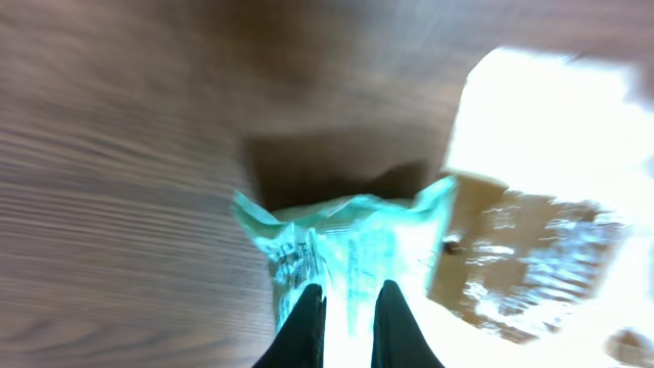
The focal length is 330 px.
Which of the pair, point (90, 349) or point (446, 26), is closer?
point (446, 26)

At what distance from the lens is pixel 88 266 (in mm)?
158

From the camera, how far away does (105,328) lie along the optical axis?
0.178 m

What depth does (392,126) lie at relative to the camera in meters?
0.126

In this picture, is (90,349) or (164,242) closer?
(164,242)

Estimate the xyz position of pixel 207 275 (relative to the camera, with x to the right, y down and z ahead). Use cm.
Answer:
(-5.8, 4.4, 16.1)

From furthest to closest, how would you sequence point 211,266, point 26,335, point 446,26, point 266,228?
1. point 26,335
2. point 211,266
3. point 266,228
4. point 446,26

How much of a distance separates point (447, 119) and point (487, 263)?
0.066 m

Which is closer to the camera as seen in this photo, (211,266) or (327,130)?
(327,130)

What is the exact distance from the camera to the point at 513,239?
5.50 inches

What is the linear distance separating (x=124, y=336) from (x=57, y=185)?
95mm

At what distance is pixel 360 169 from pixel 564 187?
8.5 centimetres

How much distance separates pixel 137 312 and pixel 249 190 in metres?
0.099

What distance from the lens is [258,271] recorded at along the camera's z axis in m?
0.160

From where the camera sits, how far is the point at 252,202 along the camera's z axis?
139 mm

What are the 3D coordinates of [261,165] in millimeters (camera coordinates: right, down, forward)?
(-27, -8, 133)

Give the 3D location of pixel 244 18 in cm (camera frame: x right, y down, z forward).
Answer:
(-2.7, -5.5, 10.8)

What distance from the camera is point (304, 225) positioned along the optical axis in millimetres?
127

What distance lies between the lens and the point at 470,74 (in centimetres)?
11.8

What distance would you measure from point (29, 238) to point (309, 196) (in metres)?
0.130

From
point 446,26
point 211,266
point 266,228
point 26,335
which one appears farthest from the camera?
point 26,335

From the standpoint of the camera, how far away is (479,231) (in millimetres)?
142

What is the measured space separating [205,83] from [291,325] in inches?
3.54
